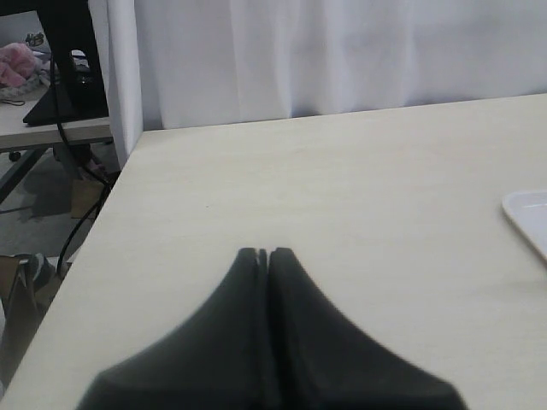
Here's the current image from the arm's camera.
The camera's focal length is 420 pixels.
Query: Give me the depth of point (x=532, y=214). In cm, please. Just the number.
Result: 42.6
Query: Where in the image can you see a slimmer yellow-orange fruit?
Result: Slimmer yellow-orange fruit not found
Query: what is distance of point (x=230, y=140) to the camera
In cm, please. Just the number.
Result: 63.4
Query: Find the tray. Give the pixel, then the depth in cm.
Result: (x=527, y=213), 42.9 cm
